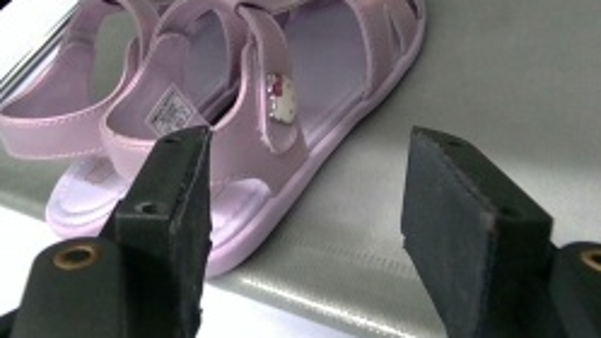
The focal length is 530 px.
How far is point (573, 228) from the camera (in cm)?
15.0
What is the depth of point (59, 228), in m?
0.22
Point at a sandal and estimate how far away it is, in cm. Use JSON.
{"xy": [327, 59], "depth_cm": 24.7}
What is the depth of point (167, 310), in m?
0.07
